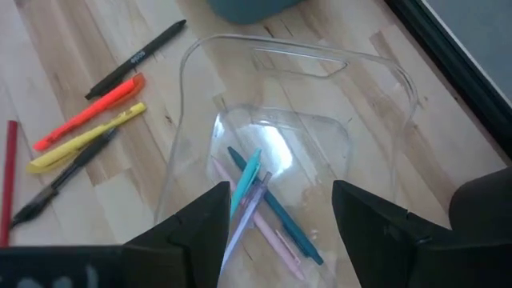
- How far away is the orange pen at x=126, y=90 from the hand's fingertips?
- 25.0 centimetres.
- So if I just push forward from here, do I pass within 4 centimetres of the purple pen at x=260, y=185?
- No.
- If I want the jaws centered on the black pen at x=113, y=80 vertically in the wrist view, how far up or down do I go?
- 2.2 centimetres up.
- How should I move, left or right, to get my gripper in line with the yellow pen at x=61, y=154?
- Left.
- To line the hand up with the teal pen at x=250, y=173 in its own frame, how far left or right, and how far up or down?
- 1.7 centimetres to the left and 5.7 centimetres down.
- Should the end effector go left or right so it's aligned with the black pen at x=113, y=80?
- Left.
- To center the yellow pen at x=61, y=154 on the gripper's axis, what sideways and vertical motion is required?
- 21.5 centimetres to the left and 4.8 centimetres down.
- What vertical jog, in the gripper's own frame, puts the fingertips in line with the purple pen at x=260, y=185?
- 7.0 centimetres down.
